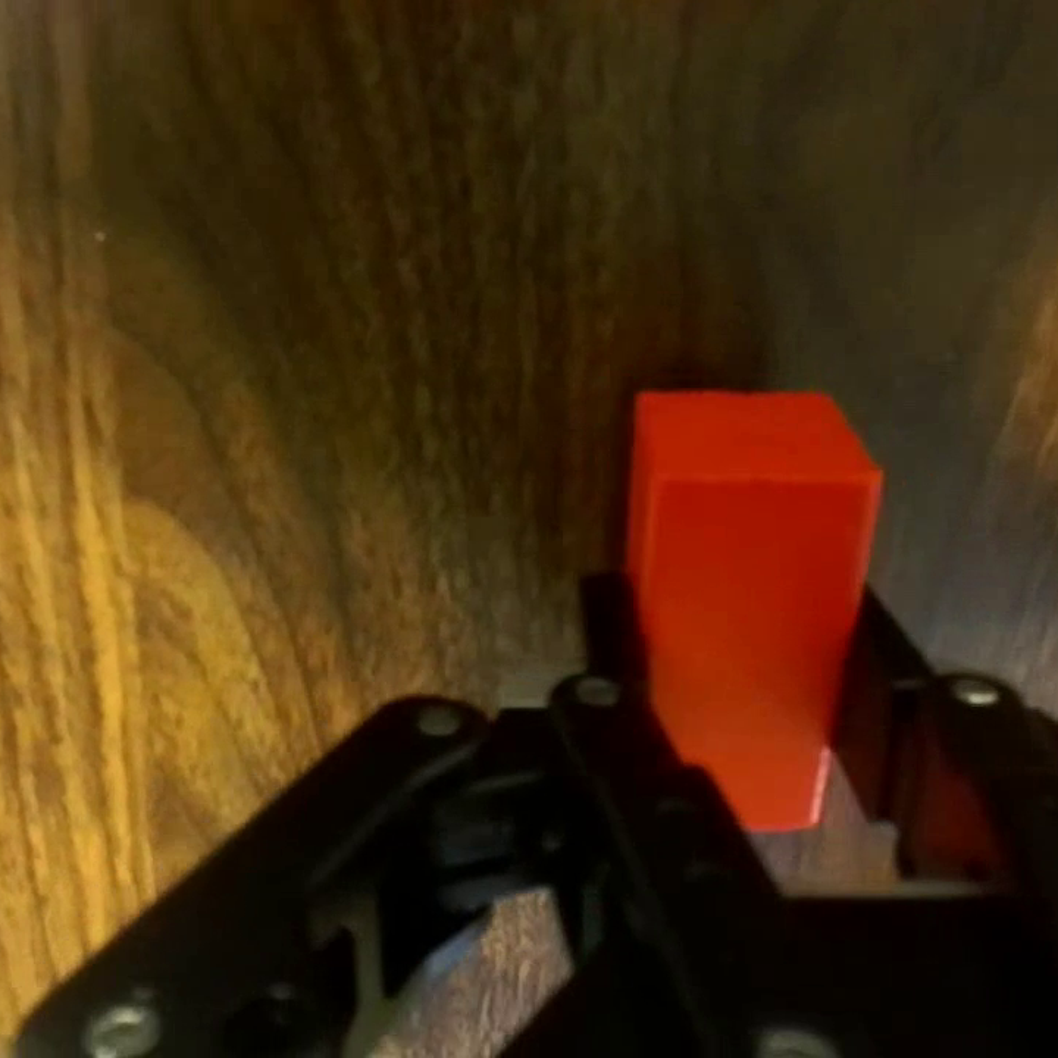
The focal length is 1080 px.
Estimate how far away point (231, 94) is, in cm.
13.5
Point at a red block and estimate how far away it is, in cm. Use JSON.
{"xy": [754, 550], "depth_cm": 14.0}
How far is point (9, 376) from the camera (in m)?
0.148
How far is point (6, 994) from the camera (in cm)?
20.4
